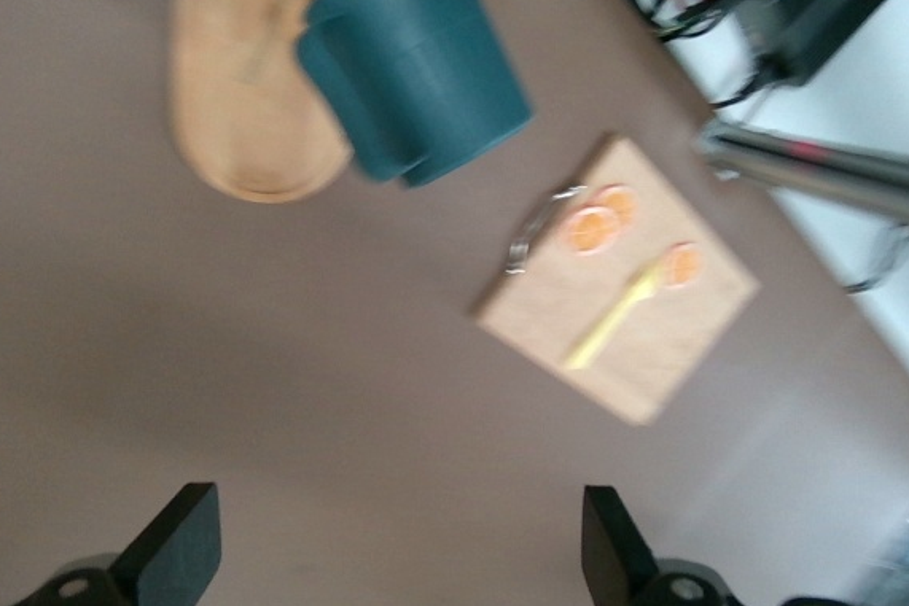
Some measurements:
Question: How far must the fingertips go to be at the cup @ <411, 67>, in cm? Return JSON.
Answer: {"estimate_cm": 19.3}

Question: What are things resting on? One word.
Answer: Table

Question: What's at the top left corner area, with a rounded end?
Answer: It's a light brown wooden board with a rounded end.

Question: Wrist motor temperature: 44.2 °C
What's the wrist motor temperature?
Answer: The wrist motor is at 44.2 °C.

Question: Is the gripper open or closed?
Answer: It's open.

